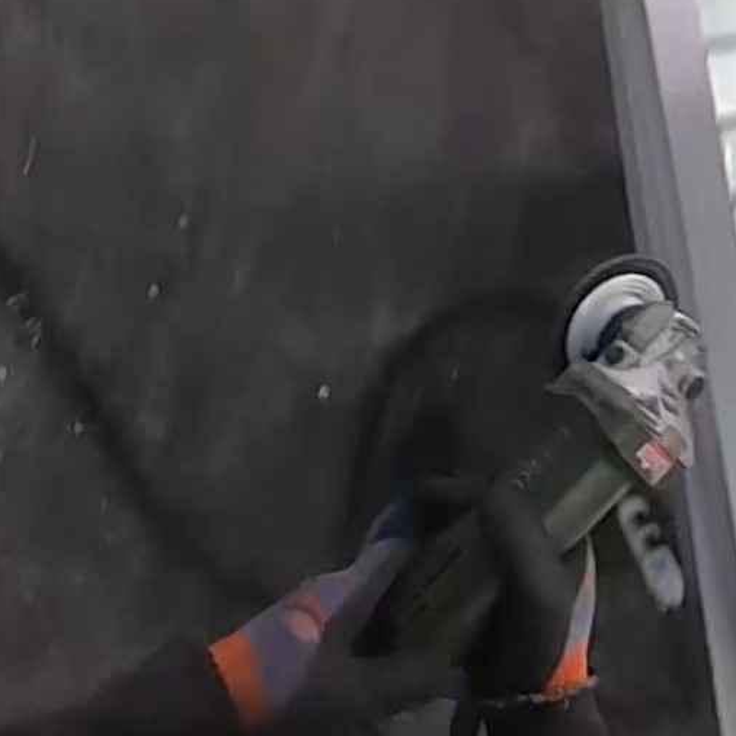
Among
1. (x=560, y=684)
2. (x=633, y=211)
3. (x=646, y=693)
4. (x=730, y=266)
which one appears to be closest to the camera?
(x=560, y=684)

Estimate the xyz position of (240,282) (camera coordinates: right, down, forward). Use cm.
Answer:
(-21.4, -14.3, 149.9)

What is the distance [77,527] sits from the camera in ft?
4.769

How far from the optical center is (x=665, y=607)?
4.634 feet

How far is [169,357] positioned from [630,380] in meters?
1.110

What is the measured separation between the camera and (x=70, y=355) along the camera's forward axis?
1469mm

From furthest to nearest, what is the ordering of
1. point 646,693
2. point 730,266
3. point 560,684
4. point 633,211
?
1. point 646,693
2. point 633,211
3. point 730,266
4. point 560,684

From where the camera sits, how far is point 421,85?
1470 millimetres

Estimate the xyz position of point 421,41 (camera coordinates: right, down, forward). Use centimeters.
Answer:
(8.8, -54.0, 147.1)

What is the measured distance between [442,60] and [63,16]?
0.648 m

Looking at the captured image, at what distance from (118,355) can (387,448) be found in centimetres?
47.4

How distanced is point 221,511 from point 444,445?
0.382 meters

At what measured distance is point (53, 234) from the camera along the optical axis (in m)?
1.481

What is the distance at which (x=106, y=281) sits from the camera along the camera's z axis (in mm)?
1484

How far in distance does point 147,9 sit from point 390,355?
72.2 centimetres

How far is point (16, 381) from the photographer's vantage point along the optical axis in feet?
4.848

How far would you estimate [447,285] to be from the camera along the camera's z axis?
57.18 inches

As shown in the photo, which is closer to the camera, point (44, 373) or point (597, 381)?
point (597, 381)

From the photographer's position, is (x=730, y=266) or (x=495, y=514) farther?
(x=730, y=266)

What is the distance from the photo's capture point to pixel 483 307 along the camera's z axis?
1.447m

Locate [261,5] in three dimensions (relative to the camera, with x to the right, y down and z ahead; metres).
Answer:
(-0.180, -0.613, 1.501)

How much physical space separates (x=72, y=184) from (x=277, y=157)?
347 millimetres

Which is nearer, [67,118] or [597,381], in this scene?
[597,381]
